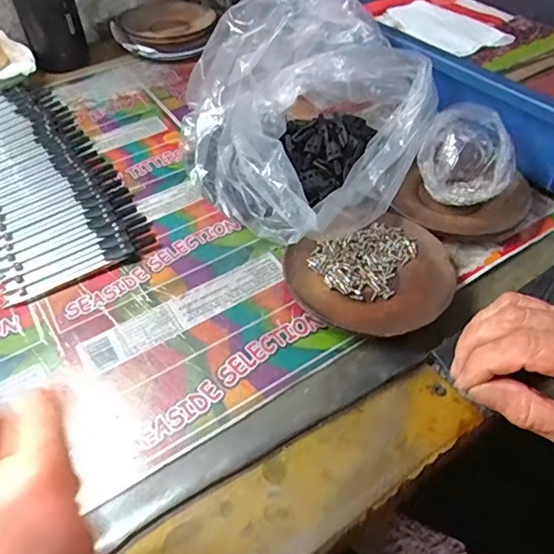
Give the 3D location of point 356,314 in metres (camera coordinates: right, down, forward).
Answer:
(0.053, 0.025, 0.344)

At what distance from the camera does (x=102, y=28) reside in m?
0.639

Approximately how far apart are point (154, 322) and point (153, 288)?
31mm

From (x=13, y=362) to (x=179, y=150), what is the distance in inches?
9.43

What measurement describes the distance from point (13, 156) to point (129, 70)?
19.1 cm

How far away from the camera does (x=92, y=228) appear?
40.3 cm

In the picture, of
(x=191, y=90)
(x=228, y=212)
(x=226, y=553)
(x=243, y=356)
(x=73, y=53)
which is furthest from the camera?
(x=73, y=53)

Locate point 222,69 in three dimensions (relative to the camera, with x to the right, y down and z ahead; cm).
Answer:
(-4.9, -18.9, 44.8)

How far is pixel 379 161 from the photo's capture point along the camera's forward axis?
42.8cm

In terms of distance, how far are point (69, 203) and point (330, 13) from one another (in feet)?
0.916

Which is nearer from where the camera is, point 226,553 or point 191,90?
point 226,553

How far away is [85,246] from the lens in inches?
15.45

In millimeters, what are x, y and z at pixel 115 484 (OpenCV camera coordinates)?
(-88, 112, 283)

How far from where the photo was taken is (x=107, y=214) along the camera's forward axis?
41.2cm

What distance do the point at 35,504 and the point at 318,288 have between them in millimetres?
241

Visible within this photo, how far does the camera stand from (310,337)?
0.344m

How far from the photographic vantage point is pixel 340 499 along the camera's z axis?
283mm

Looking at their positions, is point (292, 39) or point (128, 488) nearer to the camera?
point (128, 488)

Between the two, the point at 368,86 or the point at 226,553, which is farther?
the point at 368,86

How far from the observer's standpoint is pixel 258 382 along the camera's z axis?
32.3cm

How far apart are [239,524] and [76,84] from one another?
1.646ft

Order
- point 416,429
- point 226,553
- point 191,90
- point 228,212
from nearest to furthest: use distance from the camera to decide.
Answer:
point 226,553 → point 416,429 → point 228,212 → point 191,90

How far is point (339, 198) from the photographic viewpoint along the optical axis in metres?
0.381
